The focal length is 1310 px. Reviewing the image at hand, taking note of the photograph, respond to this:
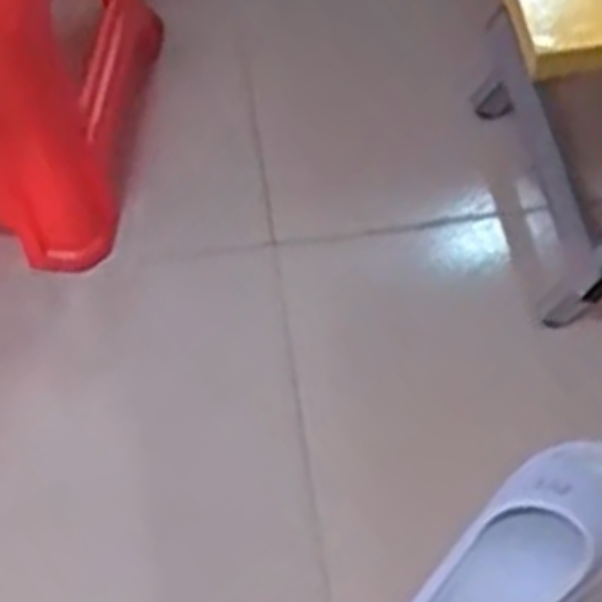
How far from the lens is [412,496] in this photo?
1.047 meters

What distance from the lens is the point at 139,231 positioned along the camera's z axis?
1.170 meters

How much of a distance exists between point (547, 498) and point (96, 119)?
52.4 centimetres

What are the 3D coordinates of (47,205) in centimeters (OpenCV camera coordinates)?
(-21.8, -8.2, 112.6)

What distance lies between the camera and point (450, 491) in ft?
3.452

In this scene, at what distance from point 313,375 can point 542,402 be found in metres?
0.190

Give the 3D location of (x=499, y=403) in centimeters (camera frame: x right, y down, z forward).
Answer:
(16.5, 8.6, 108.9)

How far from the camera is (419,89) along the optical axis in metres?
1.249

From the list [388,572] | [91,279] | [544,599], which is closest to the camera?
[544,599]

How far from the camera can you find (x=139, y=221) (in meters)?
1.189

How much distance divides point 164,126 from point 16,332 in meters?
0.330

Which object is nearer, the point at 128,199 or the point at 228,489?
the point at 228,489

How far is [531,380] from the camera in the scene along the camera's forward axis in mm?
1092

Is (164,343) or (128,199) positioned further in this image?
(128,199)

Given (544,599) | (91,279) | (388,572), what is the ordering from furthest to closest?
(91,279) > (388,572) > (544,599)

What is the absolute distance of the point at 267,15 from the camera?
1326 millimetres

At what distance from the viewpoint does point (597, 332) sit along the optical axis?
1.105 metres

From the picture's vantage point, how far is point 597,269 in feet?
3.417

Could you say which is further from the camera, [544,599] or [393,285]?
[393,285]

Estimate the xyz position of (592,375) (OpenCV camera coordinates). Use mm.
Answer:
(242, 62, 1097)

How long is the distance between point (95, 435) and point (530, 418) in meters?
0.356

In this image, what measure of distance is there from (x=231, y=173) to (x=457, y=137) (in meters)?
0.212

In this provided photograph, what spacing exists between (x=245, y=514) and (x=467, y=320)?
0.858ft
